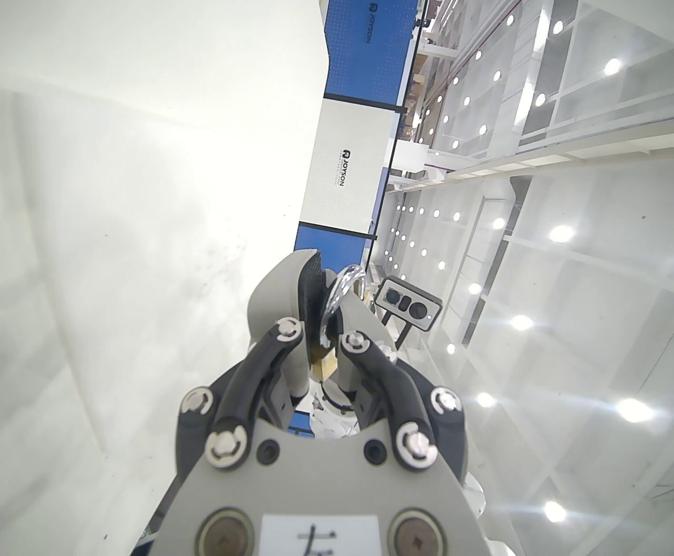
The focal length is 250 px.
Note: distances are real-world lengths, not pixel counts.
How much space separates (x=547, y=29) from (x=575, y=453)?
9.312 metres

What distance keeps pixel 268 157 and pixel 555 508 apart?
763.1 cm

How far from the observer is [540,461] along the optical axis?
486.1 cm

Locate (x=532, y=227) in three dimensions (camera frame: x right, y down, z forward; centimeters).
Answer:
(501.7, -124.4, 594.2)

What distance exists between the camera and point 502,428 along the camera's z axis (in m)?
5.973

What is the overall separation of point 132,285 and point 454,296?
9.569m

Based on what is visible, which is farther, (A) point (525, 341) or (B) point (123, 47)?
(A) point (525, 341)

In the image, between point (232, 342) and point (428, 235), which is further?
point (428, 235)

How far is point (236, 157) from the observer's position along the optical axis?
0.226m

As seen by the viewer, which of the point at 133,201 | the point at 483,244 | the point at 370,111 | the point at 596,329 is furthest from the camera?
the point at 483,244

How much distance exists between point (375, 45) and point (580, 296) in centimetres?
559.3

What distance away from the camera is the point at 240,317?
36.2 centimetres

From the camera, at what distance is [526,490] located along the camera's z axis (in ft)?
16.461

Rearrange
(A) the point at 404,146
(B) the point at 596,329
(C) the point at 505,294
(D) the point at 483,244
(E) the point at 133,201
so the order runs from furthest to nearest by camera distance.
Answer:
(A) the point at 404,146 > (D) the point at 483,244 > (C) the point at 505,294 > (B) the point at 596,329 > (E) the point at 133,201

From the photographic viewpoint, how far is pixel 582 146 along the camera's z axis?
13.842 feet

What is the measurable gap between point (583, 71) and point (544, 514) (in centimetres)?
895.9

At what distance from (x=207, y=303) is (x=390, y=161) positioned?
289.1cm

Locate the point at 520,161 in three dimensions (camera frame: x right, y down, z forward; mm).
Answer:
(4537, -2753, 5666)

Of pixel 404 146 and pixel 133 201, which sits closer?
pixel 133 201

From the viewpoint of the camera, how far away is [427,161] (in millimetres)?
9053

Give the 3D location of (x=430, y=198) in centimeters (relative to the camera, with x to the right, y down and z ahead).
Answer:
(428.9, -330.3, 1032.4)

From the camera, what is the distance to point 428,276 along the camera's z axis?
10.113 meters

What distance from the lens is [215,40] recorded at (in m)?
0.155
